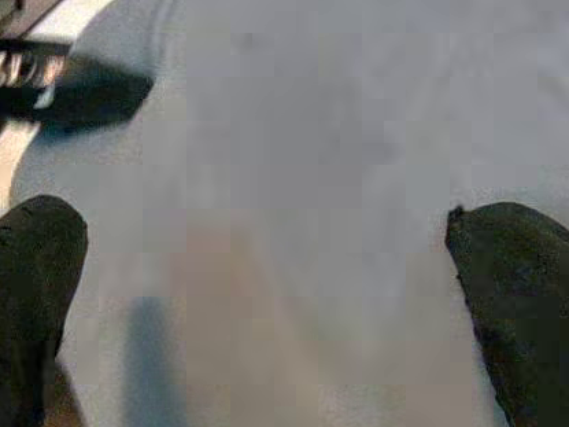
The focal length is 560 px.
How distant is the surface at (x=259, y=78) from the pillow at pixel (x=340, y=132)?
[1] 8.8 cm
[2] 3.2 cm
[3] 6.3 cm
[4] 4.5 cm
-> 4
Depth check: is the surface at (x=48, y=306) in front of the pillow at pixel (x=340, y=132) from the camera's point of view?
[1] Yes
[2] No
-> 1
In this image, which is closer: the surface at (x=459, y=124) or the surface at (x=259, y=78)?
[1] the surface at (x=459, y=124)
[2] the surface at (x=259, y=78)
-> 1
